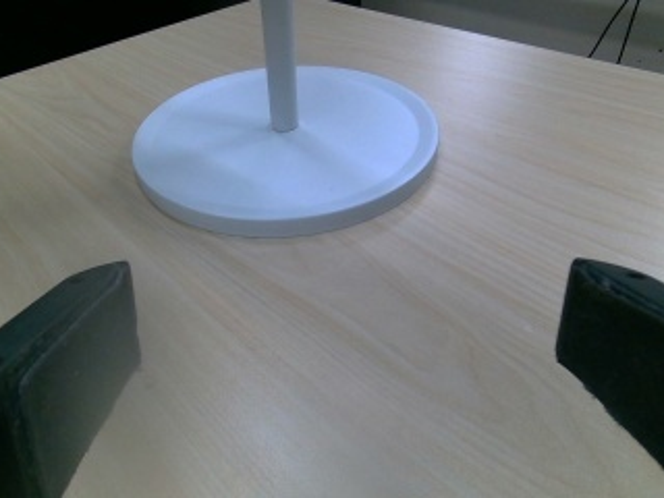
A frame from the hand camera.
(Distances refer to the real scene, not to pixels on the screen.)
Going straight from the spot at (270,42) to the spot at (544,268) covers 199 mm.
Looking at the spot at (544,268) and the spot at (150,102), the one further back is the spot at (150,102).
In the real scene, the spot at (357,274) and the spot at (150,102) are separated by 258 mm, point to point.
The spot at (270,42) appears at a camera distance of 269 mm.
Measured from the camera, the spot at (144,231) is 249 mm away.
